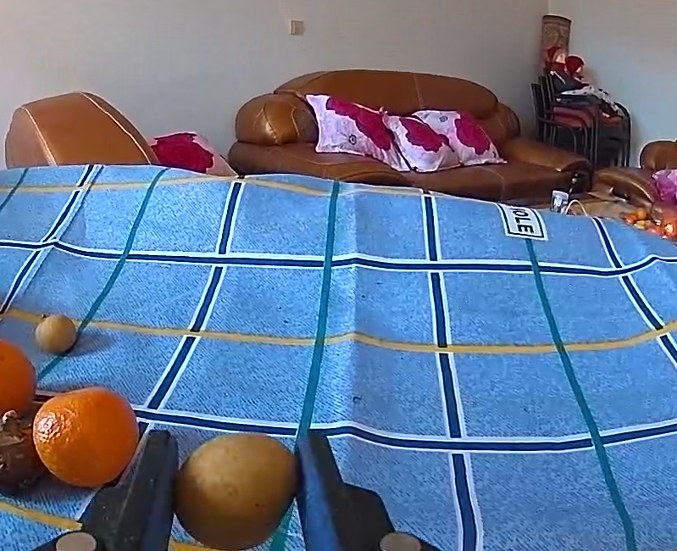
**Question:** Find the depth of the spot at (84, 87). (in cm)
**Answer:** 223.0 centimeters

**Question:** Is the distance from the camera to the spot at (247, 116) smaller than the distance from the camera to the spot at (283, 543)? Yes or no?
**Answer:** no

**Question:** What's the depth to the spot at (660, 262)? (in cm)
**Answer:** 35.4 centimeters

